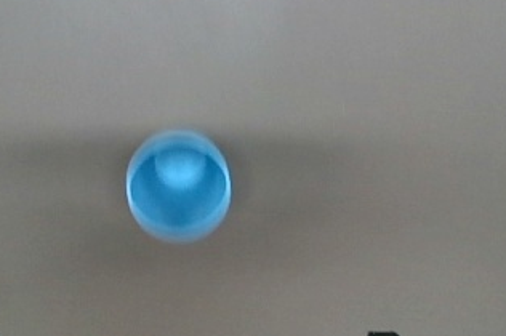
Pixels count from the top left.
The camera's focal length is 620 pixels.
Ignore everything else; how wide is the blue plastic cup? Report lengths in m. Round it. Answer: 0.08 m
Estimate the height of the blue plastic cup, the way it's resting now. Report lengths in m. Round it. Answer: 0.09 m
